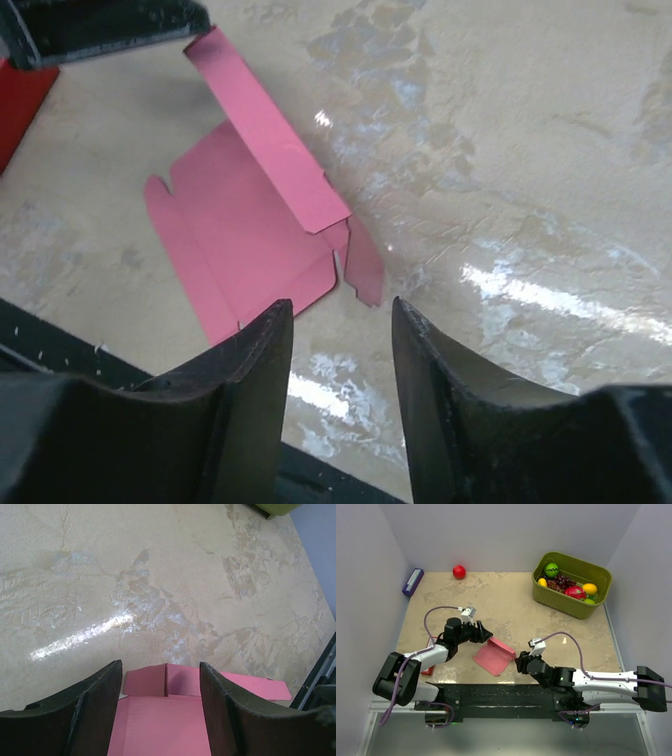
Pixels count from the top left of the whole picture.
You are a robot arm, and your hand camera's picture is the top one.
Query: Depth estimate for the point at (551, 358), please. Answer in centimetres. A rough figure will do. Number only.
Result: 22
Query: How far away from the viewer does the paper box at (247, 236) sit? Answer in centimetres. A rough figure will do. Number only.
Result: 29
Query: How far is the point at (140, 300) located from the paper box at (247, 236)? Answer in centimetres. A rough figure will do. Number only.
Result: 10
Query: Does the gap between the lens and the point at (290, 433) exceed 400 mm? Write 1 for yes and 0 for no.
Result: 0
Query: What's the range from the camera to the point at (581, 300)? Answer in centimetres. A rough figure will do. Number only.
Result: 22
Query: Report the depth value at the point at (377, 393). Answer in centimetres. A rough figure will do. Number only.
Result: 24
